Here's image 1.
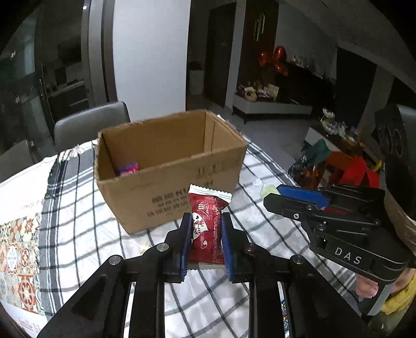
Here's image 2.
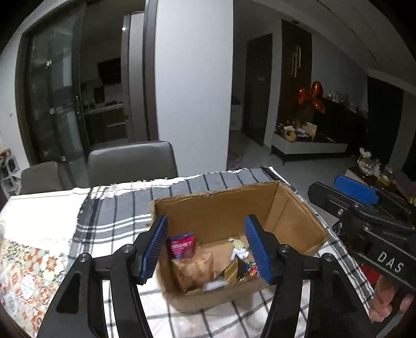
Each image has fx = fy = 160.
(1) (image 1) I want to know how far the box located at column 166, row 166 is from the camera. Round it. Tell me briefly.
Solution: That's 20 cm.
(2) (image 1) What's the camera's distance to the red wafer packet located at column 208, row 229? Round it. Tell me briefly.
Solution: Roughly 11 cm.
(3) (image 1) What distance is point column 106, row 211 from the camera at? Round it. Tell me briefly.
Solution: I'd estimate 30 cm.
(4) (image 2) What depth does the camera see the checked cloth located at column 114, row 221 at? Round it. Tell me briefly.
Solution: I'd say 38 cm.
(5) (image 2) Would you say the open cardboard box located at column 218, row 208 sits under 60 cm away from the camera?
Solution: yes
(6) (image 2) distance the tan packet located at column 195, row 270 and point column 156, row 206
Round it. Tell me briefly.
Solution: Around 13 cm, point to point.
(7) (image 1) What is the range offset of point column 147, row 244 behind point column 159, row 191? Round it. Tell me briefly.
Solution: 4 cm farther.
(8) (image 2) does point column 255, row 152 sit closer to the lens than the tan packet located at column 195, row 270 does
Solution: no
